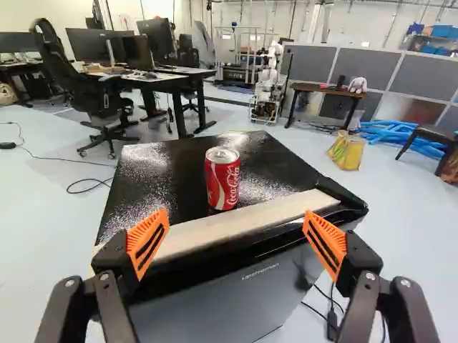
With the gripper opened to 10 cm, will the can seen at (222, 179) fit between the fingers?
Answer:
Yes
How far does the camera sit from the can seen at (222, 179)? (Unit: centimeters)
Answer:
It's roughly 27.4 cm from the lens.
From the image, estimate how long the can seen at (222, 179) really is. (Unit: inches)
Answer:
It measures roughly 4.6 in.
